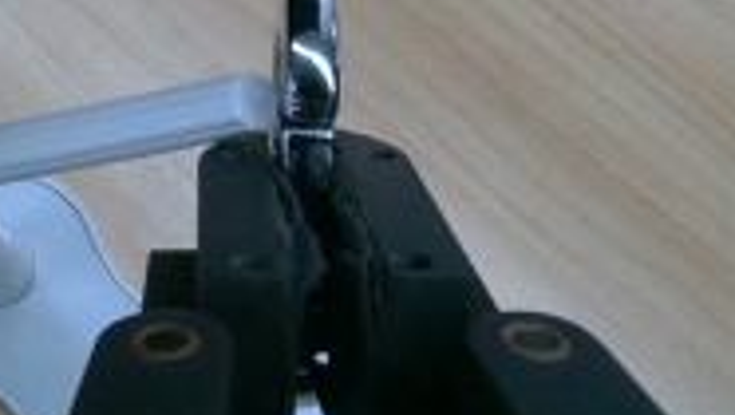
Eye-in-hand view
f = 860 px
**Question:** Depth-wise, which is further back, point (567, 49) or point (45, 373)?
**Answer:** point (567, 49)

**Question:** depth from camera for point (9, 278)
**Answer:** about 201 mm

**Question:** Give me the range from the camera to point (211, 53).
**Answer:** about 263 mm

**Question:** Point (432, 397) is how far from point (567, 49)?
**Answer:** about 227 mm

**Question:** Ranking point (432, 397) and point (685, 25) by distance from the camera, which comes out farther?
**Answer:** point (685, 25)

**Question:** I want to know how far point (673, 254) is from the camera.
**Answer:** about 287 mm

